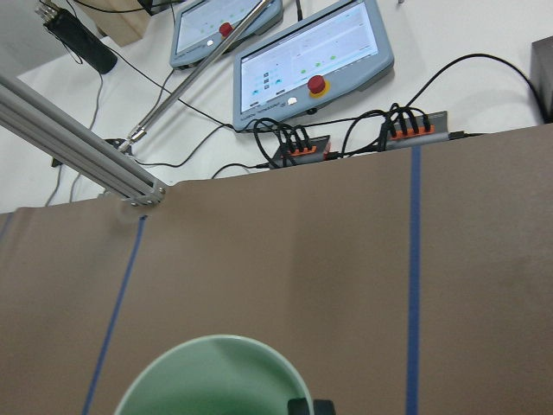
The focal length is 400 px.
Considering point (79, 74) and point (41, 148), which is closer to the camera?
point (41, 148)

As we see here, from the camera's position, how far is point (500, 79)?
1.800 ft

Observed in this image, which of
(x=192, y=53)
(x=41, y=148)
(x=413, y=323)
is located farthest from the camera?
(x=192, y=53)

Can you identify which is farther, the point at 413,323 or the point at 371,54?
the point at 371,54

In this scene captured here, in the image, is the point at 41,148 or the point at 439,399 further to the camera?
the point at 41,148

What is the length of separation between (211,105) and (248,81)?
11.7 cm

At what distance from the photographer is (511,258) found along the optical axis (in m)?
0.36

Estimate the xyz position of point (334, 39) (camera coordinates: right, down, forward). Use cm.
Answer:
(10.4, -29.7, 71.1)

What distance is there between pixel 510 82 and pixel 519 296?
0.34 m

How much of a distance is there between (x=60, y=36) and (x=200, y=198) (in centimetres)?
79.4

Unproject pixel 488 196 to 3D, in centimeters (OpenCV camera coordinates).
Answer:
(20.8, -0.9, 39.0)

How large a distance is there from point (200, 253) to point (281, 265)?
0.412ft

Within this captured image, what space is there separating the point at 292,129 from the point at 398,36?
10.12 inches

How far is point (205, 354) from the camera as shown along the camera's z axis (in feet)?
0.67

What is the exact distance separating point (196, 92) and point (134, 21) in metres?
0.41

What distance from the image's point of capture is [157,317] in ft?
1.70

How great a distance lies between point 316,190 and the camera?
1.606 ft

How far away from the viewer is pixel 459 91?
0.57 metres

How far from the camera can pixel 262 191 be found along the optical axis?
0.53m

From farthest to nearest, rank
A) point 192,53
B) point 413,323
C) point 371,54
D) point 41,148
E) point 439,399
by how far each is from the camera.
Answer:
point 192,53, point 371,54, point 41,148, point 413,323, point 439,399

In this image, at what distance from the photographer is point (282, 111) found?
686 millimetres

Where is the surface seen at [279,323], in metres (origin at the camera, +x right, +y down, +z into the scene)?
(0.003, 0.128, 0.435)

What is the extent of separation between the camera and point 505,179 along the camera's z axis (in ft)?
1.28
